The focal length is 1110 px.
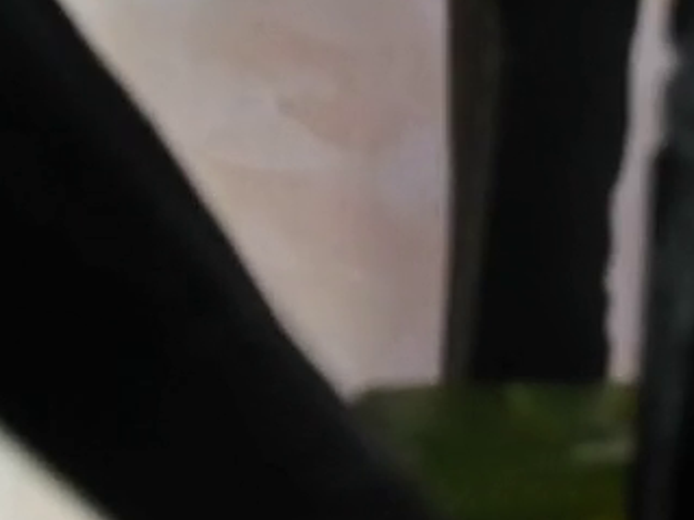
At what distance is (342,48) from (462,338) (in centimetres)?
11.9

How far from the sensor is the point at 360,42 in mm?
194

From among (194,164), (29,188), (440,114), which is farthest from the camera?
(440,114)

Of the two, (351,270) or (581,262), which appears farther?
(351,270)

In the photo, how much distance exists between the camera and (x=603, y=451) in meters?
0.062

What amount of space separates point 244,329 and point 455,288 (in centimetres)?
4.7

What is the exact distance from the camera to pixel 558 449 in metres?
0.063

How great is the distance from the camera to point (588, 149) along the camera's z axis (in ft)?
0.261

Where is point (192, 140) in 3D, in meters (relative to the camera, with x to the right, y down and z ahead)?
(-0.025, -0.019, 0.179)

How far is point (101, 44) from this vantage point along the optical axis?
0.574ft

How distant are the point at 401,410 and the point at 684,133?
25mm

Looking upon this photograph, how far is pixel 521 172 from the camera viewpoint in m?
0.079

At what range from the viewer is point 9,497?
6.22 inches

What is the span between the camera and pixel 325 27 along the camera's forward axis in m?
0.192

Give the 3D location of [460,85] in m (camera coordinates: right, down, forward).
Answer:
(0.009, -0.013, 0.085)

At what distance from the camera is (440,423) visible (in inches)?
2.60

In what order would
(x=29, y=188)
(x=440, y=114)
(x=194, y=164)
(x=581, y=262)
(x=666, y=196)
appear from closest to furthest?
1. (x=29, y=188)
2. (x=666, y=196)
3. (x=581, y=262)
4. (x=194, y=164)
5. (x=440, y=114)

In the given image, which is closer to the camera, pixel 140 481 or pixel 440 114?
pixel 140 481

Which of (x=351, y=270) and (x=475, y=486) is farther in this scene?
(x=351, y=270)

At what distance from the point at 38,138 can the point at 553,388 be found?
0.049m

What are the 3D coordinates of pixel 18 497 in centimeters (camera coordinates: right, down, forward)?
(-4.8, 3.4, 15.8)

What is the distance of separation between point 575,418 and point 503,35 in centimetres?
2.7
